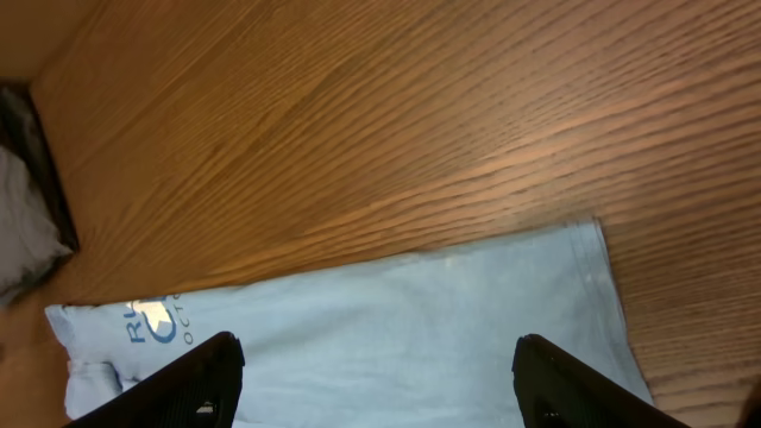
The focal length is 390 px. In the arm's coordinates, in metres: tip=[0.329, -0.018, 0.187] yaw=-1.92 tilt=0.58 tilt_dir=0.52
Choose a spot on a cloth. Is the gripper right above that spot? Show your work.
Cloth: pixel (378, 338)
Spot straight below the gripper: (503, 246)
Error right in the image ≈ -0.096 m
Error up in the image ≈ -0.083 m
Image right, in the arm's axes = (cos(yaw), sin(yaw)) = (cos(-1.92), sin(-1.92)) = (-0.342, -0.940)
Image up, in the arm's axes = (-sin(yaw), cos(yaw)) = (0.940, -0.342)
Move = error right · image right + error up · image up = -0.096 · (-0.342, -0.940) + (-0.083) · (0.940, -0.342) = (-0.045, 0.119) m
Target = tip + move = (0.329, -0.018) + (-0.045, 0.119) = (0.284, 0.101) m
Distance to move = √((-0.045)² + 0.119²) = 0.127 m
Lined up (within 0.02 m)? 0.127 ≥ 0.02, so no
